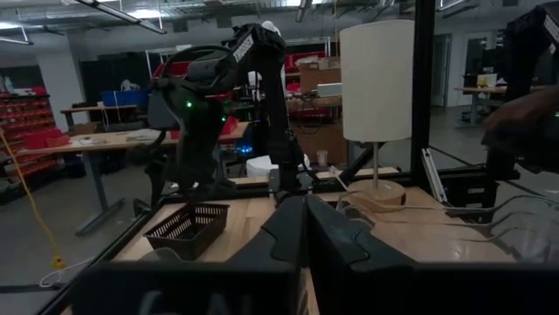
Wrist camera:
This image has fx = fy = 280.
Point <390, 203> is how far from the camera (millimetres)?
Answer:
about 664 mm
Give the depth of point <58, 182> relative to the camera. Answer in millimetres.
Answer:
about 4007 mm
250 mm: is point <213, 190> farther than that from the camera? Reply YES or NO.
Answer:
YES
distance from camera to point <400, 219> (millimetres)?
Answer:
about 629 mm
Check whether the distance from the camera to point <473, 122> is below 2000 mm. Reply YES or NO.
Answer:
NO
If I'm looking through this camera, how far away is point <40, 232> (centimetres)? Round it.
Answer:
about 258 cm
